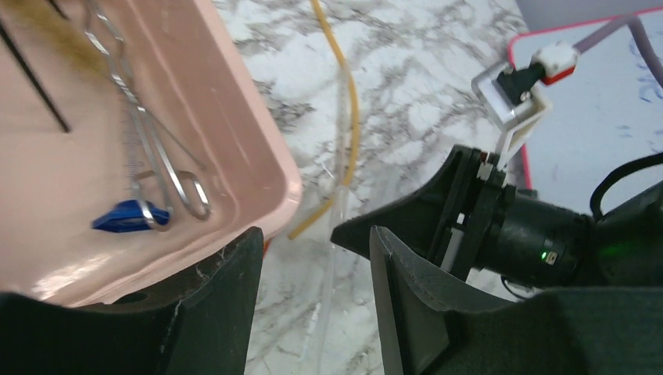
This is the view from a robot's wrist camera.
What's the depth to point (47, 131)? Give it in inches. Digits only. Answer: 10.9
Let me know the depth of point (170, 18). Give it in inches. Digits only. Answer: 9.8
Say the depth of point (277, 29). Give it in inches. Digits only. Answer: 16.0
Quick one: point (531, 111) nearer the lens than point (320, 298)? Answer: Yep.
